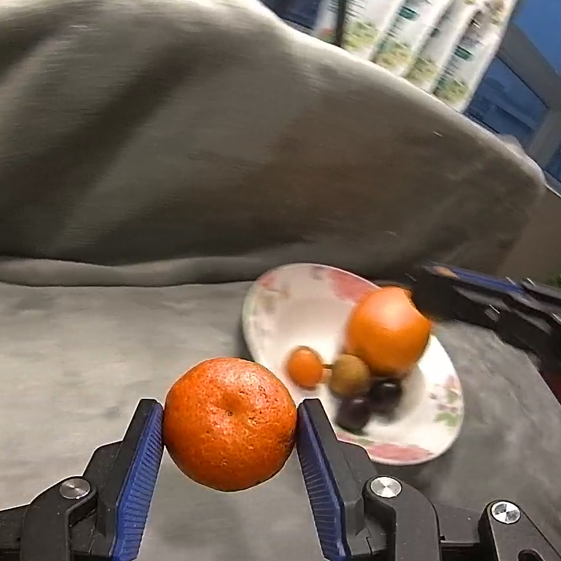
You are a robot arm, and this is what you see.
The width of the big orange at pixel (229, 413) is 3.7 centimeters.
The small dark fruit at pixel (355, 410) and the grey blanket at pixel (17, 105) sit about 25.9 centimeters from each other.
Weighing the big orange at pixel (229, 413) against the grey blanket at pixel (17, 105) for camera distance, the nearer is the big orange.
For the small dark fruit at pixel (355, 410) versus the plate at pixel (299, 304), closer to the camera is the small dark fruit.
